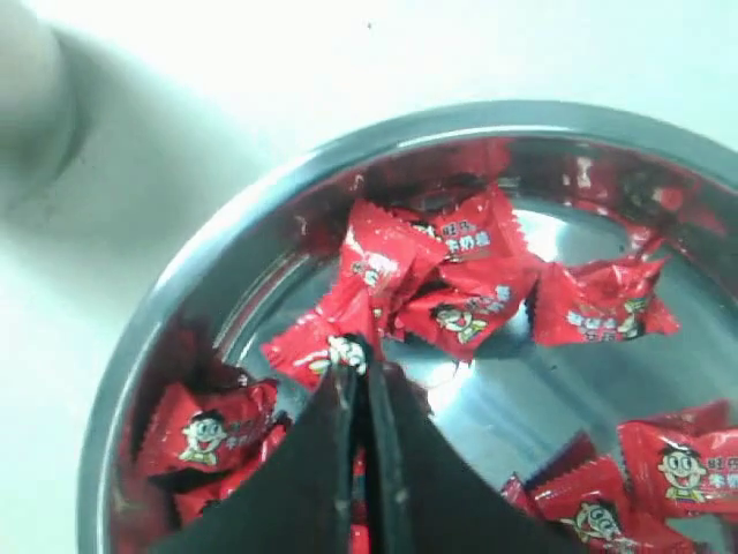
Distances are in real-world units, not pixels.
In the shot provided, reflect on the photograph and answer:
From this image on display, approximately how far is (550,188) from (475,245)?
28 mm

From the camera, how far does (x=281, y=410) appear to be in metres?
0.180

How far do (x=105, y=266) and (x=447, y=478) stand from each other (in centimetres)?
15.1

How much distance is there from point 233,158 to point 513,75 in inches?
3.62

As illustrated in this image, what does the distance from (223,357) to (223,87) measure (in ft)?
0.279

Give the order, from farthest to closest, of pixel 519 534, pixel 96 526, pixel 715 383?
pixel 715 383
pixel 96 526
pixel 519 534

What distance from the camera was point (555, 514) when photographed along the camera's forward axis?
0.175m

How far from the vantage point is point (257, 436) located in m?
0.173

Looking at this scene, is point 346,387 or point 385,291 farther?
point 385,291

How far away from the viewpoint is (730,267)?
0.160m

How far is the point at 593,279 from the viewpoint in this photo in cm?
16.5

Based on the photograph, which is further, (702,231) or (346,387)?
(702,231)

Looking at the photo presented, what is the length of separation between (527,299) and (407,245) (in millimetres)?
45

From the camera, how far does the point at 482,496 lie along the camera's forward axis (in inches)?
2.80

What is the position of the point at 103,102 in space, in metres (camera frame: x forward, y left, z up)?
(0.184, 0.085, 0.049)

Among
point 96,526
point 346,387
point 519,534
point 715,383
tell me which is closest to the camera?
point 519,534

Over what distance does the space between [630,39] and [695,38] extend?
0.77 inches

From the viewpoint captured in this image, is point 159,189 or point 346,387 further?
point 159,189

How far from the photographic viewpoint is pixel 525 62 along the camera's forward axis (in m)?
0.176

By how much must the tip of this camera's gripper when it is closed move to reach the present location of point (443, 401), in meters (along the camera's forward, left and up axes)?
(0.063, -0.025, -0.016)

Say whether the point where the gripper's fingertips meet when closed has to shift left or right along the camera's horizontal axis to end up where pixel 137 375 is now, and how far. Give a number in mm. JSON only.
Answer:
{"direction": "left", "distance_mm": 59}

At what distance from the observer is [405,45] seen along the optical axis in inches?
6.99

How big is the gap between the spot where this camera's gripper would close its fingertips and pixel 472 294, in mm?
53

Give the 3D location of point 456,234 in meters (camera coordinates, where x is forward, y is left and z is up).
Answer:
(0.165, -0.026, 0.005)

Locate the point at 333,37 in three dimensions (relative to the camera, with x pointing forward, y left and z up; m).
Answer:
(0.178, 0.010, 0.067)

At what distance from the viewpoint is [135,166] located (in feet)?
0.607

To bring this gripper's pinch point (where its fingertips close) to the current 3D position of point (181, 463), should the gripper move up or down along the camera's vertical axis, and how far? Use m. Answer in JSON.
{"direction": "down", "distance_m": 0.028}
